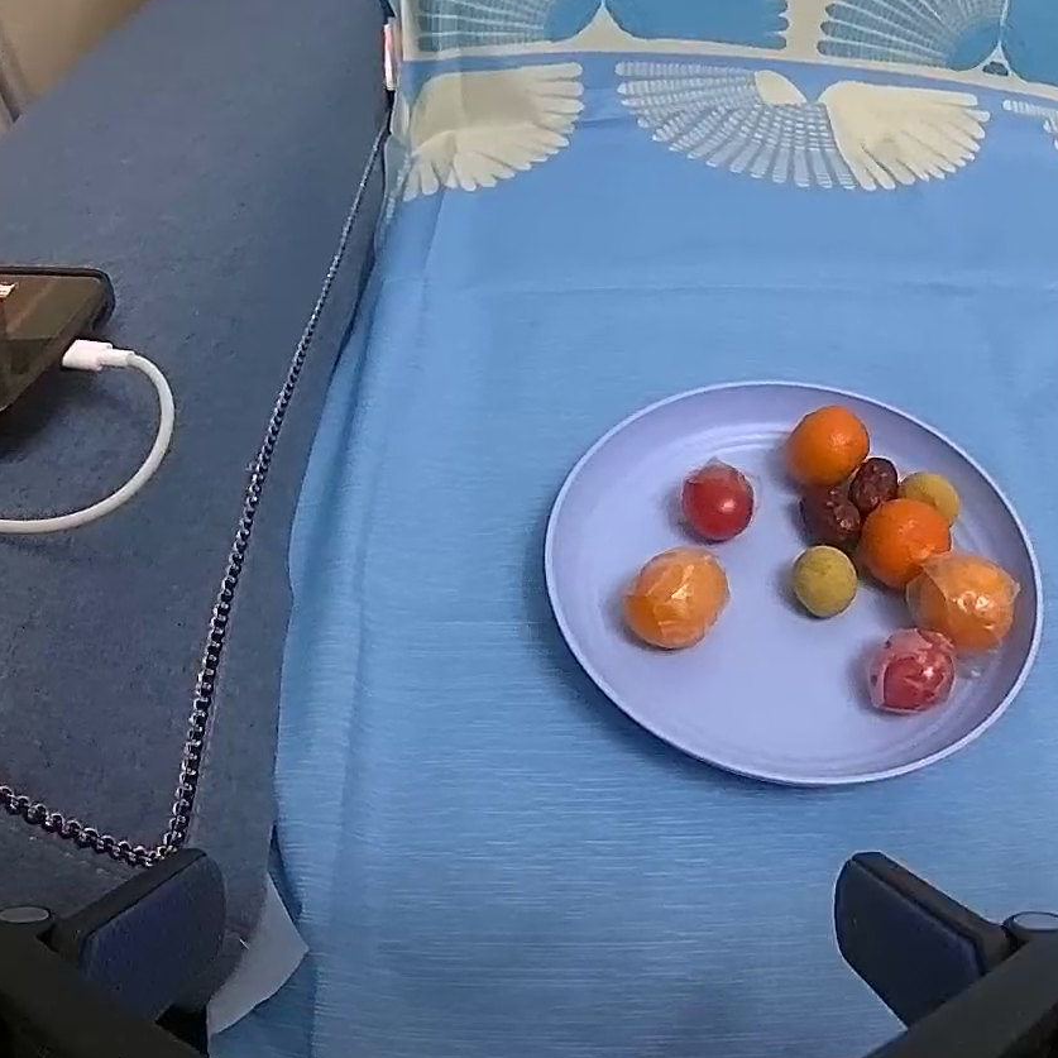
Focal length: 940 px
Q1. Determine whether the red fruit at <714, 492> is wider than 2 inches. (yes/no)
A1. no

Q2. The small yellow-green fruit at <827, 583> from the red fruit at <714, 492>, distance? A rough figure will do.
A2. ~2 inches

